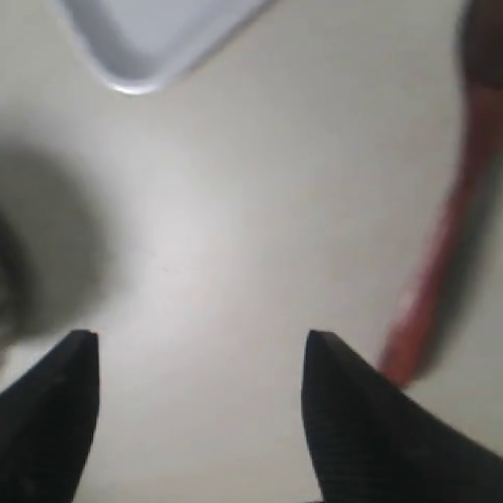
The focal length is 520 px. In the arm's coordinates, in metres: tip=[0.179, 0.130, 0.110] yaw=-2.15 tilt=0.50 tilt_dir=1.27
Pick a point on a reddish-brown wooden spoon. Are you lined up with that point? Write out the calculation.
Reddish-brown wooden spoon: pixel (502, 36)
Going straight down, the gripper lands at: (337, 191)
Offset right in the picture ≈ 0.044 m
Offset up in the picture ≈ 0.065 m
Picture right, in the arm's axes = (cos(yaw), sin(yaw)) = (cos(-2.15), sin(-2.15)) = (-0.547, -0.837)
Picture up, in the arm's axes = (-sin(yaw), cos(yaw)) = (0.837, -0.547)
Move = offset right × picture right + offset up × picture up = 0.044 × (-0.547, -0.837) + 0.065 × (0.837, -0.547) = (0.030, -0.072) m
Target = tip + move = (0.179, 0.130) + (0.030, -0.072) = (0.209, 0.058) m
Length of the move = √(0.030² + (-0.072)²) = 0.078 m
Lined up (within 0.02 m)? 0.078 ≥ 0.02, so no
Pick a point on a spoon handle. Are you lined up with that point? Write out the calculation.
Spoon handle: pixel (495, 110)
Going straight down, the gripper lands at: (337, 191)
Offset right in the picture ≈ 0.047 m
Offset up in the picture ≈ 0.043 m
Picture right, in the arm's axes = (cos(yaw), sin(yaw)) = (cos(-2.15), sin(-2.15)) = (-0.547, -0.837)
Picture up, in the arm's axes = (-sin(yaw), cos(yaw)) = (0.837, -0.547)
Move = offset right × picture right + offset up × picture up = 0.047 × (-0.547, -0.837) + 0.043 × (0.837, -0.547) = (0.010, -0.063) m
Target = tip + move = (0.179, 0.130) + (0.010, -0.063) = (0.189, 0.067) m
Length of the move = √(0.010² + (-0.063)²) = 0.064 m
Lined up (within 0.02 m)? 0.064 ≥ 0.02, so no
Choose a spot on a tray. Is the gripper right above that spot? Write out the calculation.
Tray: pixel (143, 42)
Going straight down, the gripper lands at: (337, 191)
Offset right in the picture ≈ -0.097 m
Offset up in the picture ≈ 0.049 m
Picture right, in the arm's axes = (cos(yaw), sin(yaw)) = (cos(-2.15), sin(-2.15)) = (-0.547, -0.837)
Picture up, in the arm's axes = (-sin(yaw), cos(yaw)) = (0.837, -0.547)
Move = offset right × picture right + offset up × picture up = -0.097 × (-0.547, -0.837) + 0.049 × (0.837, -0.547) = (0.094, 0.054) m
Target = tip + move = (0.179, 0.130) + (0.094, 0.054) = (0.273, 0.184) m
Length of the move = √(0.094² + 0.054²) = 0.108 m
Lined up (within 0.02 m)? 0.108 ≥ 0.02, so no
